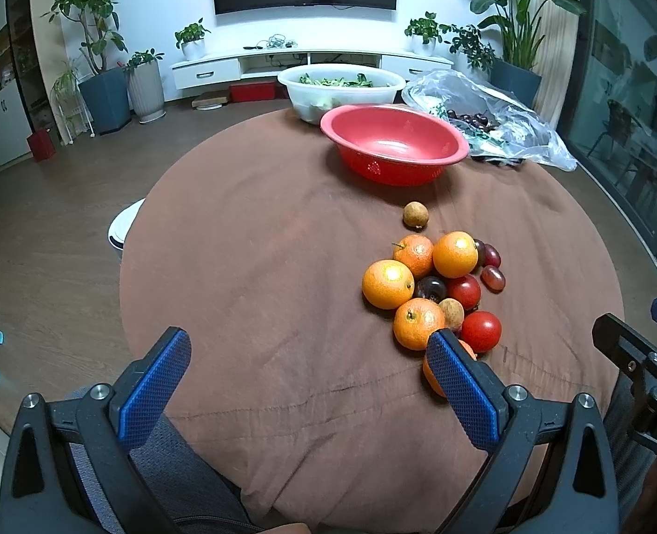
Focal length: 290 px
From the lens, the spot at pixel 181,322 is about 8 inches away.
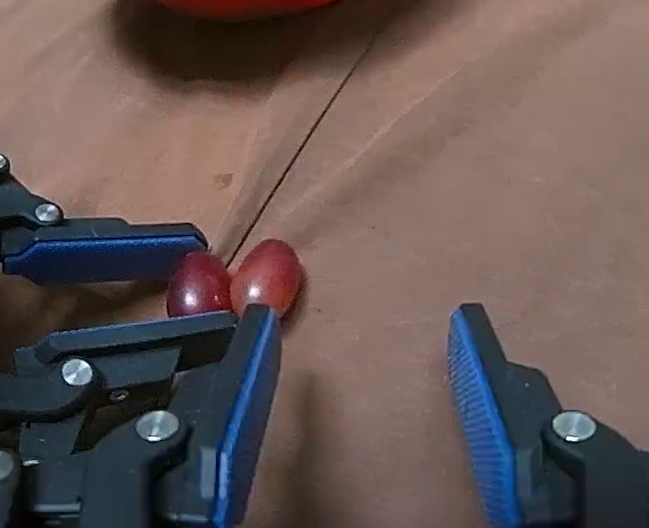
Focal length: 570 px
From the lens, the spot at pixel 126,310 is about 7 inches away.
